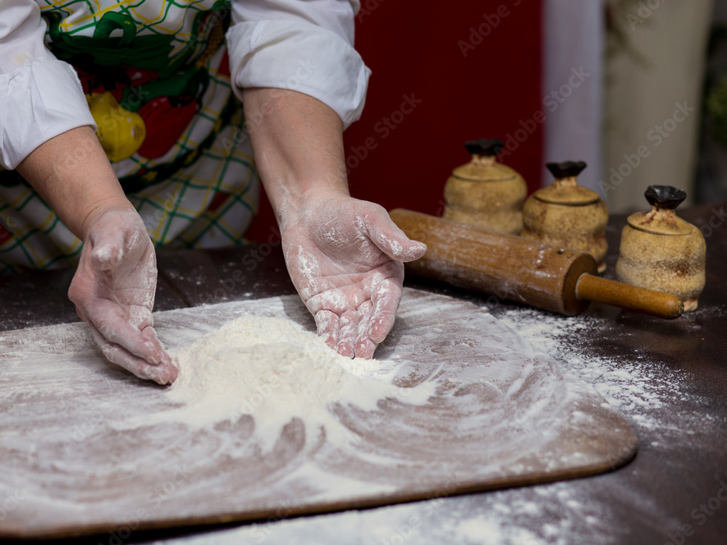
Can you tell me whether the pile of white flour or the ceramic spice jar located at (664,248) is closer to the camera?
the pile of white flour

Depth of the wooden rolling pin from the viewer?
112.0 cm

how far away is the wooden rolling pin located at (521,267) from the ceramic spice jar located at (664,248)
14.4 cm

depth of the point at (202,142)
132.3 cm

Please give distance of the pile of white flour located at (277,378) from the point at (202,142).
47.7 cm

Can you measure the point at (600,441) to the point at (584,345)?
18.8 cm

